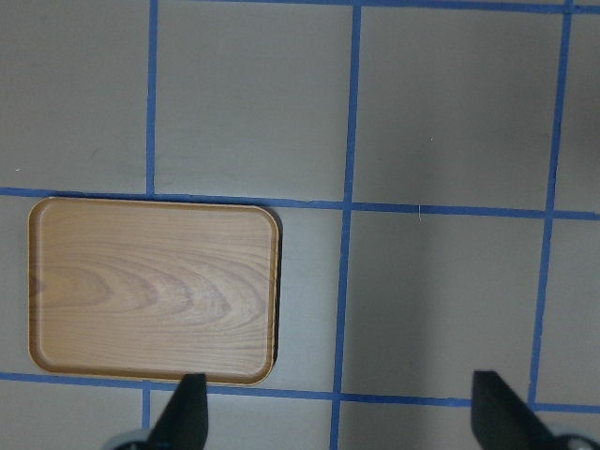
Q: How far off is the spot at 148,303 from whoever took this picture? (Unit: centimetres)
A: 54.3cm
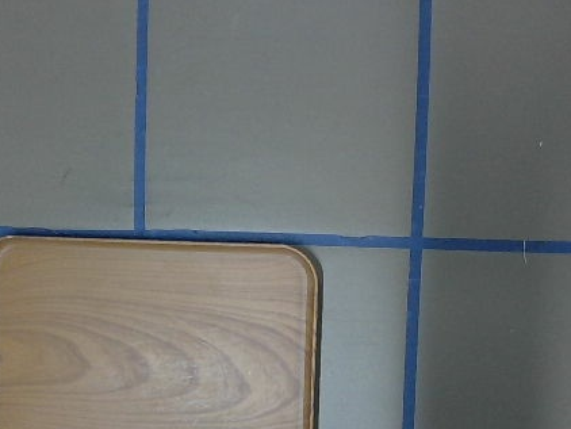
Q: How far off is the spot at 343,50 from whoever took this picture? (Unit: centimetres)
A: 53.8cm
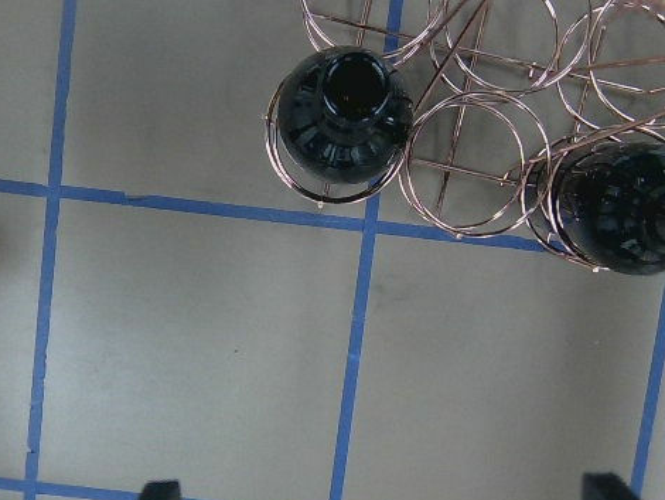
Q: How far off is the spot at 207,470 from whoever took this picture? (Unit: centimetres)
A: 52.3cm
